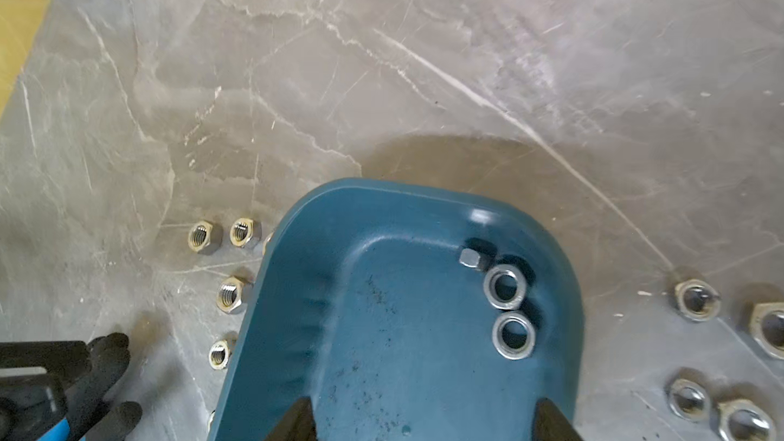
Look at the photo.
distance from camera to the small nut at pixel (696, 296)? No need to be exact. around 186 mm
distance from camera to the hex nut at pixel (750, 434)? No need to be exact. around 167 mm
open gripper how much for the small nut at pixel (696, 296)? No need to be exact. around 21 mm
